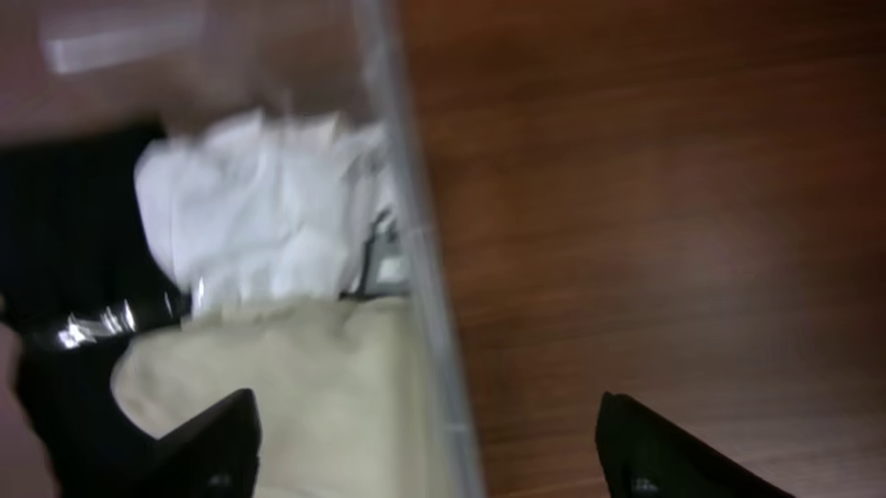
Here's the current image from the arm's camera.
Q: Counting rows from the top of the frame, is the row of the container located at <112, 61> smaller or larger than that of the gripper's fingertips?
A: Smaller.
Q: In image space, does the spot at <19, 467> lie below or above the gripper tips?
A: Below.
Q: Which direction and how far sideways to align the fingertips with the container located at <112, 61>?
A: 0.246 m to the left.
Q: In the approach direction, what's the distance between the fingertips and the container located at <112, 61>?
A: 0.287 m.
